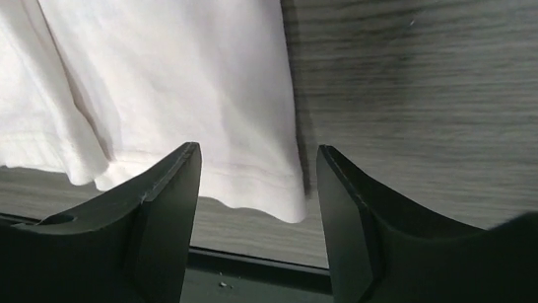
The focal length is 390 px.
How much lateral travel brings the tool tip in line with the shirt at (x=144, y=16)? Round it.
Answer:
5 centimetres left
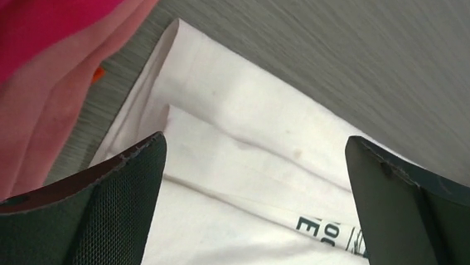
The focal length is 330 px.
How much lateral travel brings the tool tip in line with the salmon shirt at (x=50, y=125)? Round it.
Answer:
10 centimetres left
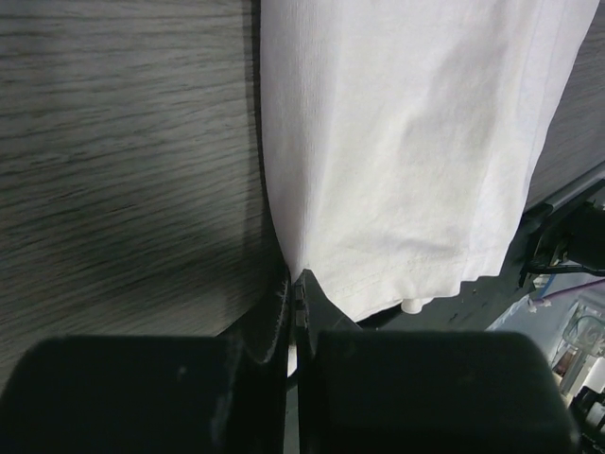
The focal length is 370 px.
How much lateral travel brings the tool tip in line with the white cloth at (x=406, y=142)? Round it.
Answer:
5 centimetres right
